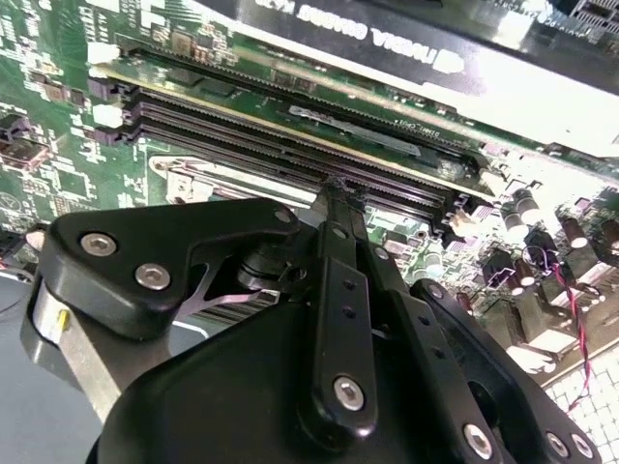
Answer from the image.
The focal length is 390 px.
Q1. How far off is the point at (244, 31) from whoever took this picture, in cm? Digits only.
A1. 6.6

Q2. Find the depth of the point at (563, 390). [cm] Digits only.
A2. 18.0

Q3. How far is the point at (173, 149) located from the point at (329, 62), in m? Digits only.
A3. 0.120

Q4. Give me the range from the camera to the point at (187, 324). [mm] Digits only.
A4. 253

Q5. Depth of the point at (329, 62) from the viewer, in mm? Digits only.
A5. 67

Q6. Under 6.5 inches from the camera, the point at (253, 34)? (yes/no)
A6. Yes.

